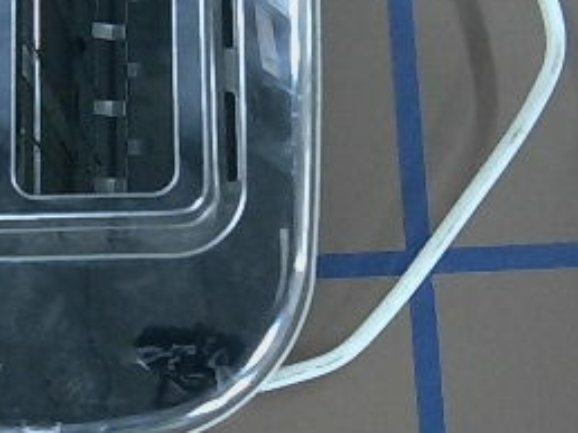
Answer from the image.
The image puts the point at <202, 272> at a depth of 23.0 centimetres.
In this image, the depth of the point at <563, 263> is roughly 42.2 centimetres.
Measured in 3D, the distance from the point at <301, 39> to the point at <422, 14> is 20.8 centimetres.
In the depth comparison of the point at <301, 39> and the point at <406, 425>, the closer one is the point at <301, 39>.
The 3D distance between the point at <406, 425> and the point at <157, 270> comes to 20.5 centimetres.
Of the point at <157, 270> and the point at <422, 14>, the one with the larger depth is the point at <422, 14>.
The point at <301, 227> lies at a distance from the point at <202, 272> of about 2.5 centimetres.
